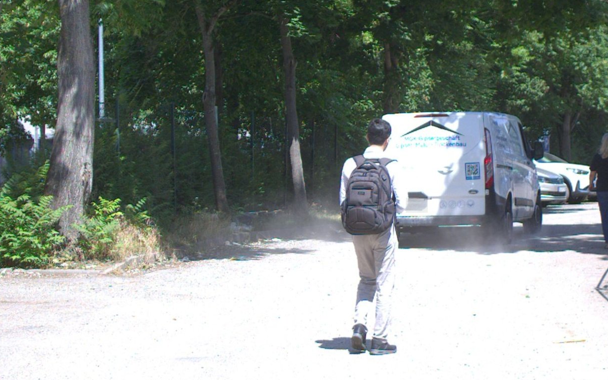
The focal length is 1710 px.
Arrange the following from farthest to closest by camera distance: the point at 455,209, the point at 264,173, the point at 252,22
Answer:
the point at 252,22 > the point at 264,173 > the point at 455,209

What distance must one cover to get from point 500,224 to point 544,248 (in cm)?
79

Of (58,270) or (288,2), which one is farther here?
(288,2)

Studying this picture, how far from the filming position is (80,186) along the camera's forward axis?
836 inches

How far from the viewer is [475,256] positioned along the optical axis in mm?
23063

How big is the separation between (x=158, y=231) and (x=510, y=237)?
5447mm

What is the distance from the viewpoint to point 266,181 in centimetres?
3179

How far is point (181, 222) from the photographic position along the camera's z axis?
2503 cm

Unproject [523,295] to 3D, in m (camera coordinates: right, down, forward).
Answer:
(2.32, 1.10, 18.05)

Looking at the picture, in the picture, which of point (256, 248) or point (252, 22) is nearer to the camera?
point (256, 248)

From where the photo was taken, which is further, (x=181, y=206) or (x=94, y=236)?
(x=181, y=206)

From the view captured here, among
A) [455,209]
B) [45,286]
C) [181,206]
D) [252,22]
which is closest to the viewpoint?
[45,286]

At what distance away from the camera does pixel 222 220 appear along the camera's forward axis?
2557cm

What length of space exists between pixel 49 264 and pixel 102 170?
56.5 inches

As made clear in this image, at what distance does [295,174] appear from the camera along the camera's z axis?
34.7 m

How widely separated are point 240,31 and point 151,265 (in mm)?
12003

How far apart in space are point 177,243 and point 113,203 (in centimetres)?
103

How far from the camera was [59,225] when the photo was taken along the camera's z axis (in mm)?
20882

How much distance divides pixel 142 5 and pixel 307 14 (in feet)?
26.2

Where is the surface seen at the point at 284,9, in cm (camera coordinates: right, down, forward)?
(-38, -344, 3277)

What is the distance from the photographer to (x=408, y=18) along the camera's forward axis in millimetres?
33339

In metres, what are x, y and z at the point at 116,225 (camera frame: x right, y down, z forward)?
(-2.37, 0.45, 21.48)

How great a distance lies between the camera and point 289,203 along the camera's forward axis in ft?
113
